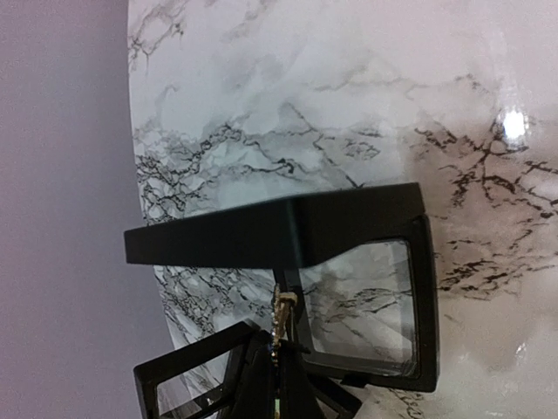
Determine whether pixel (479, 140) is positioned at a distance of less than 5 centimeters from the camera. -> nope
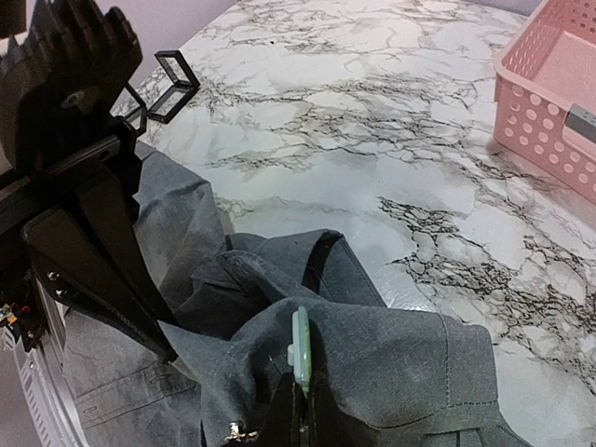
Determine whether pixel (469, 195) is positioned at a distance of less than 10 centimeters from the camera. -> nope
